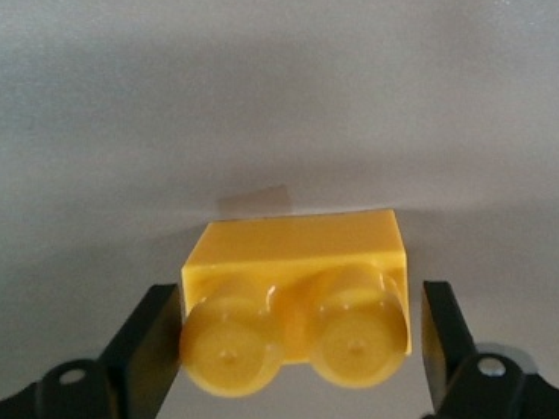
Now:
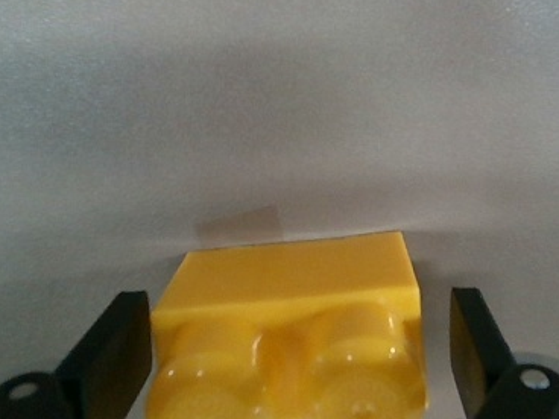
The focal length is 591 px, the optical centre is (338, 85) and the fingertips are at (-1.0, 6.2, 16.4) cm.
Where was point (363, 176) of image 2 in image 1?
[362, 161]
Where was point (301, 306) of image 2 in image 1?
[306, 266]
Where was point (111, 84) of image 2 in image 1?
[147, 76]
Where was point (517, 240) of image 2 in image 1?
[492, 218]
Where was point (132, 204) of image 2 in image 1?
[163, 180]
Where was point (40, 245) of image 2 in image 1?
[84, 213]
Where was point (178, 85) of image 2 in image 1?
[204, 79]
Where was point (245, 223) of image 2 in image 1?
[260, 199]
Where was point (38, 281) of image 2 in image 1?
[81, 245]
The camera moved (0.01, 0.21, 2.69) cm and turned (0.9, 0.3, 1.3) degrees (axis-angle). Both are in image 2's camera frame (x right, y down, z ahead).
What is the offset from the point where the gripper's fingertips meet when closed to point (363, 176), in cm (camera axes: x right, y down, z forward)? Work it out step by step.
Same point in image 1: (362, 161)
Lens distortion: small
With the camera's turn undone = (362, 161) rotated by (-0.9, -0.3, -1.3) degrees = (361, 170)
Parallax in y = 170 − 176 = -6 px, too small to triangulate
Depth by eye ≈ 16.9 cm
Right of the camera = (x − centre x) × depth / focal length = (363 − 338) × 16.9 / 591 = 0.7 cm
Down from the camera = (y − centre y) × depth / focal length = (176 − 85) × 16.9 / 591 = 2.6 cm
Offset = (right, down, depth) − fingertips = (0.7, 2.6, 16.9) − (-1.0, 6.2, 16.4) = (1.7, -3.6, 0.5) cm
If I closed now, would that point be between the fingertips? no
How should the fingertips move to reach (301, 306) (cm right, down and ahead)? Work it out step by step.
Same point in image 1: (306, 266)
Lens distortion: small
With the camera's turn undone = (306, 266) rotated by (-0.9, -0.3, -1.3) degrees = (307, 277)
Parallax in y = 277 − 306 = -29 px
Pixels from centre = 277 − 85 = 192 px
Depth = (focal length × move down − pixels from centre × move ahead) / parallax = (591 × 0.21 − 192 × 2.69) / (-29) = (124.11 − 516.48) / (-29) = -392.37 / (-29) = 13.5 cm
Right of the camera = (x − centre x) × depth / focal length = (301 − 338) × 13.5 / 591 = -0.8 cm
Down from the camera = (y − centre y) × depth / focal length = (306 − 85) × 13.5 / 591 = 5.0 cm
Offset = (right, down, depth) − fingertips = (-0.8, 5.0, 13.5) − (-1.0, 6.2, 16.4) = (0.2, -1.2, -2.9) cm
If I closed now, would that point be between the fingertips? maybe
